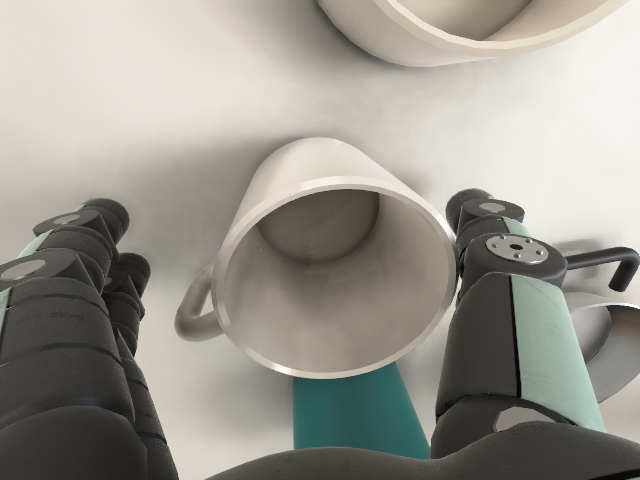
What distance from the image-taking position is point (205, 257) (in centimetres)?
19.4

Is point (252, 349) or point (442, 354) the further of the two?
point (442, 354)

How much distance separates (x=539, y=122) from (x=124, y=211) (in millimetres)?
235

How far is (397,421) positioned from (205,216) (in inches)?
7.25

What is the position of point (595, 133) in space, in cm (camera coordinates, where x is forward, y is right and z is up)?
(18.2, 17.2, 6.6)

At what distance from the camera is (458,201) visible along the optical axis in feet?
0.479

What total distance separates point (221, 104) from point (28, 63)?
3.45 inches

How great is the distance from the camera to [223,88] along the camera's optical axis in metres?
0.150

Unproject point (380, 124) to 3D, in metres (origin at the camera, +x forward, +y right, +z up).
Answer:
(0.166, 0.034, 0.066)

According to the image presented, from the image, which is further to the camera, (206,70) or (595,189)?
(595,189)

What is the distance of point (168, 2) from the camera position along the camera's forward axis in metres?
0.132

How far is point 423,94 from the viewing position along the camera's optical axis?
0.161 metres

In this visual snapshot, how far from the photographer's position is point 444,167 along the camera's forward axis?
0.182m

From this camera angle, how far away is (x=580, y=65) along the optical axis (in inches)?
6.38

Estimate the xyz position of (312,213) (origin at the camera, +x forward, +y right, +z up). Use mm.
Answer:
(181, -5, 16)

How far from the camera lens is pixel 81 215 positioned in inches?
4.55

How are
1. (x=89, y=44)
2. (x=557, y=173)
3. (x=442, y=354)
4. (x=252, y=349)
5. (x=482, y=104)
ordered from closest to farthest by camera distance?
(x=252, y=349) → (x=89, y=44) → (x=482, y=104) → (x=557, y=173) → (x=442, y=354)

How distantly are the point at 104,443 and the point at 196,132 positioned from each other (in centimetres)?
15.1

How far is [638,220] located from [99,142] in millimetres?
362

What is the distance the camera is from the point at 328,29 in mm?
143

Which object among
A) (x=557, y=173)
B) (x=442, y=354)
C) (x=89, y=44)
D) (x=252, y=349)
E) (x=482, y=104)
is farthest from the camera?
(x=442, y=354)

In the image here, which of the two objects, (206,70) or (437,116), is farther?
(437,116)

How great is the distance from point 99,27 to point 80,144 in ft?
0.190
